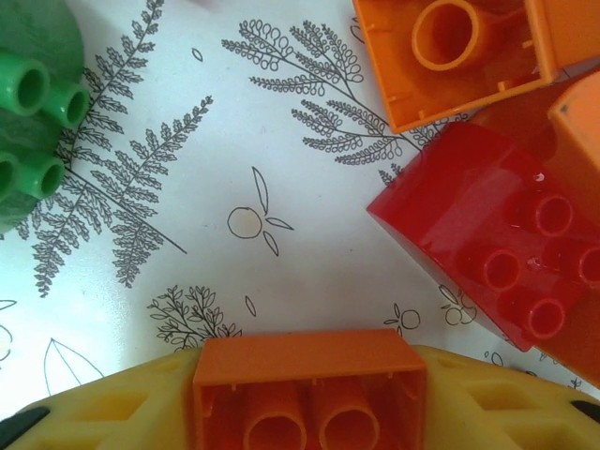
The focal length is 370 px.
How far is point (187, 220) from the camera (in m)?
0.089
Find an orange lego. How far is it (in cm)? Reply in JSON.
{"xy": [336, 389], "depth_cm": 8.0}
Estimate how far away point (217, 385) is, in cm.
8.0
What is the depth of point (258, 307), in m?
0.094
